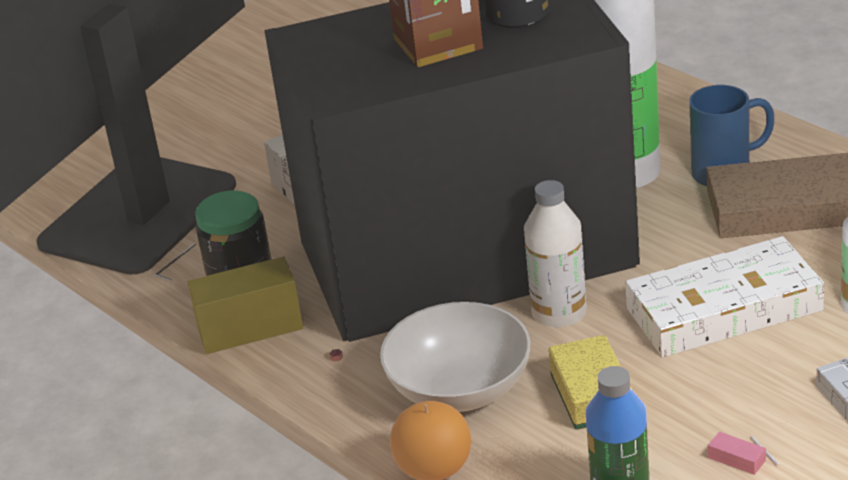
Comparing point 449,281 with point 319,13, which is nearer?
point 449,281

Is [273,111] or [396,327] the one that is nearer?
[396,327]

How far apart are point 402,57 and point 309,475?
1.234 m

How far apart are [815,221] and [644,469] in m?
0.482

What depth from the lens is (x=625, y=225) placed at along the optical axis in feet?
6.833

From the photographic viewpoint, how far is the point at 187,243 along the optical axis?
225.3cm

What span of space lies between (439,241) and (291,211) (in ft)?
1.047

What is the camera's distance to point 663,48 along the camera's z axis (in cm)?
407.1

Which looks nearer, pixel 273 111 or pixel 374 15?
pixel 374 15

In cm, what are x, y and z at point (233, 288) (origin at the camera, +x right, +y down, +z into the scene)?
(-20.8, 5.3, 205.2)

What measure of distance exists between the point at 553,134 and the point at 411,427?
368 mm

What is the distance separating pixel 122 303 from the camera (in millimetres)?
2166

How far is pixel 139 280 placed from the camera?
2.200 m

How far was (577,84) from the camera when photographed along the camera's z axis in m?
1.965

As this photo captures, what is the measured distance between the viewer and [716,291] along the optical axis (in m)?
2.004

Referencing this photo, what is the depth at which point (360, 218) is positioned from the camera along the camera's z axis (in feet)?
6.492

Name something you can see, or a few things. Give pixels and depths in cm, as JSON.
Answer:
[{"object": "box", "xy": [724, 296], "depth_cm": 199.5}, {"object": "bottle", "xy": [554, 259], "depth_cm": 199.2}]

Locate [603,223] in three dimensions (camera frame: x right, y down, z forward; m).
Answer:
(0.198, -0.018, 2.073)
